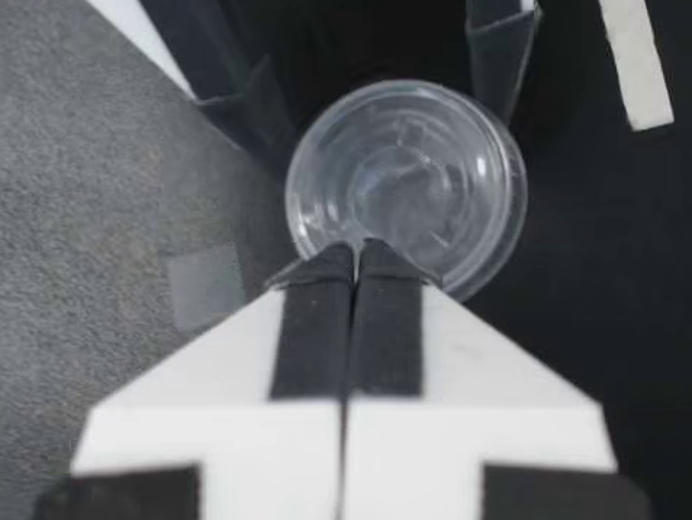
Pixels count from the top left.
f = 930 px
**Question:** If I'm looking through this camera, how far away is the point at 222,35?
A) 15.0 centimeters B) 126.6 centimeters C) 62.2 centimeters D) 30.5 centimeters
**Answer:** A

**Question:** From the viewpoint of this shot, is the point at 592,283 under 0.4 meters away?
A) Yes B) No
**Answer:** A

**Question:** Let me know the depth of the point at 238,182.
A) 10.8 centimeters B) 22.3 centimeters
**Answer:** B

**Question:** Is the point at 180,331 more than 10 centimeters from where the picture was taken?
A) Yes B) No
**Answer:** A

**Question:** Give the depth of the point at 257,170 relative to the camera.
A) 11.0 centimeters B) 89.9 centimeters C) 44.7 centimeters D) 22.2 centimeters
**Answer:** D

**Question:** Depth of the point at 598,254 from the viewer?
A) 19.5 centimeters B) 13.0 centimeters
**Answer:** A

